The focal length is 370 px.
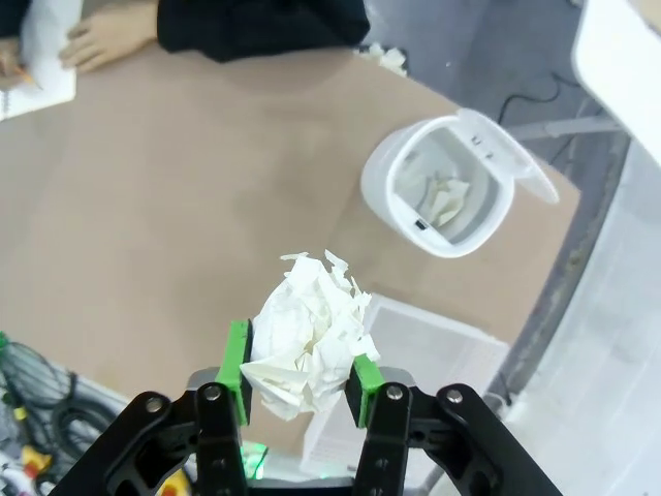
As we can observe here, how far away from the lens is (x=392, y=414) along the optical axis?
0.091 meters

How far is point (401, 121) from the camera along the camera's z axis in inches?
18.25

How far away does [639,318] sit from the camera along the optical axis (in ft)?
3.590

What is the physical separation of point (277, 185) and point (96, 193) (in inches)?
9.94

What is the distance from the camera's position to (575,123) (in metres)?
0.816

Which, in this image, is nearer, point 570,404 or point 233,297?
point 233,297

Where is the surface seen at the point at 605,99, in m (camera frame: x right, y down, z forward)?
(0.477, -0.273, 0.488)

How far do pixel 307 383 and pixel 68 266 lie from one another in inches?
19.79

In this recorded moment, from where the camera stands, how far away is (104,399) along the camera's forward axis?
2.187 ft

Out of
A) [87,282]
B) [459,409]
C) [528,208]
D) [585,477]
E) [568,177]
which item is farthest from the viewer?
[568,177]

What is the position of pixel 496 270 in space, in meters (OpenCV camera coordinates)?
(0.249, 0.020, 0.531)

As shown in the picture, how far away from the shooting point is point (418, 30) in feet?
4.028

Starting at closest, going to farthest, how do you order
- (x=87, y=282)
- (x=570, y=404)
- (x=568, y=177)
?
(x=87, y=282)
(x=570, y=404)
(x=568, y=177)

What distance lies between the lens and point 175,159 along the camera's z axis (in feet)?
1.453

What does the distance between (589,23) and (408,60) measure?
2.878 feet

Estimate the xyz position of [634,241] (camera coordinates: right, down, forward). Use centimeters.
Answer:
(130.2, -6.8, 123.9)

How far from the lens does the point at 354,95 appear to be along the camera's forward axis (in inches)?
17.68

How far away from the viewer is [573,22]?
1260 millimetres

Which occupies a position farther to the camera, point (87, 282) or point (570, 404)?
point (570, 404)

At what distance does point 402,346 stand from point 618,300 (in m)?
1.294

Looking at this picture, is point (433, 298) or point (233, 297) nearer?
point (233, 297)

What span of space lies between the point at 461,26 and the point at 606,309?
51.55 inches

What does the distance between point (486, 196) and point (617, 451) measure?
1296mm
